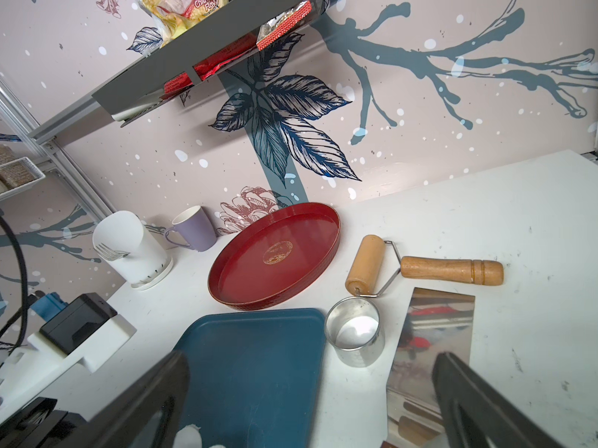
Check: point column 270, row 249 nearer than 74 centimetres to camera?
yes
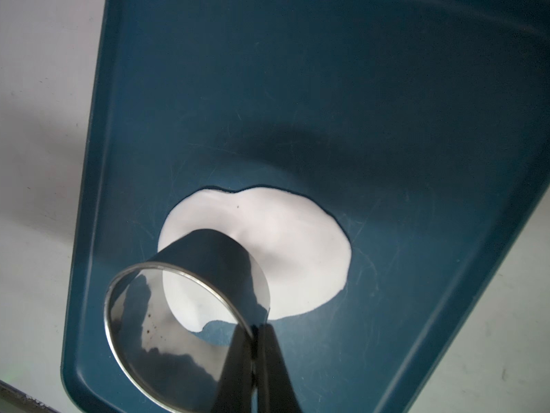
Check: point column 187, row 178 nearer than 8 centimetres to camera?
no
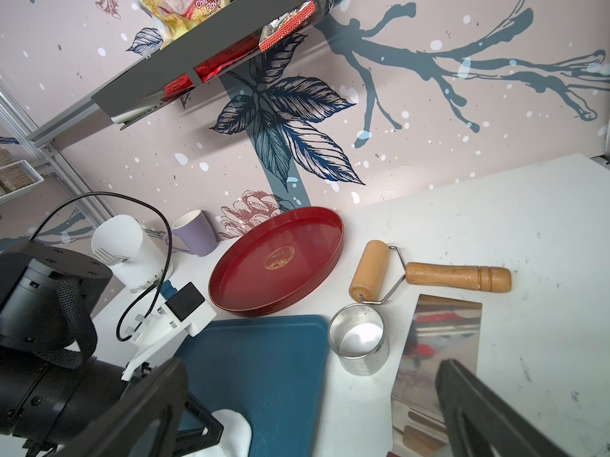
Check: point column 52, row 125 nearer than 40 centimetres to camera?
no
